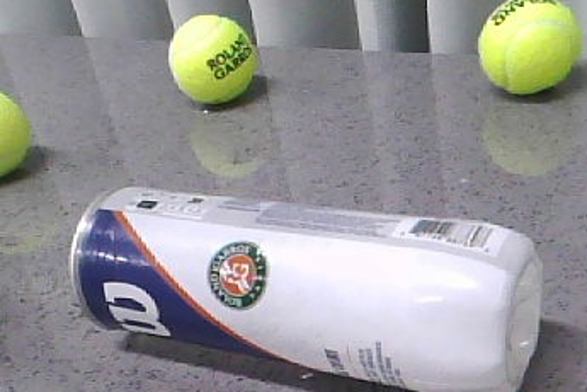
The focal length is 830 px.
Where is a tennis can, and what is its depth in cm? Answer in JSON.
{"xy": [416, 302], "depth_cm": 30.7}
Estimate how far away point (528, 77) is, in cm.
55.2
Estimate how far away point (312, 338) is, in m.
0.328
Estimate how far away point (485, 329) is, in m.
0.296
